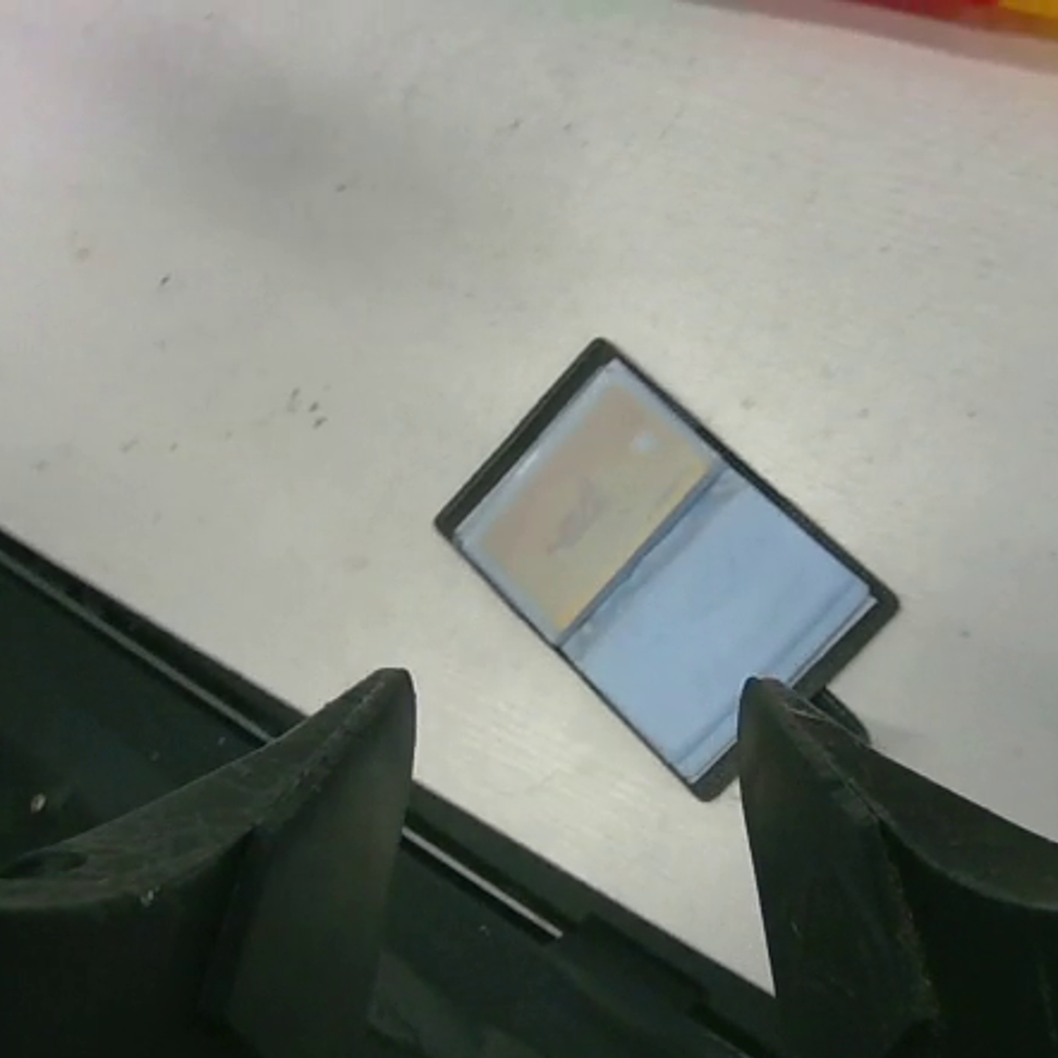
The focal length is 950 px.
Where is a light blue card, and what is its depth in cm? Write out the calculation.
Location: (704, 611)
Edge pixels: (622, 713), (804, 532)
Span in the image = √((804 - 622)² + (713 - 532)²) = 257 px
Real span ≈ 9.6 cm
Depth = focal length · real span / span in the image = 950 · 9.6 / 257 = 35.5 cm
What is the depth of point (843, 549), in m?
0.34
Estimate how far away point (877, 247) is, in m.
0.36
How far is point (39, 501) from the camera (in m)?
0.45
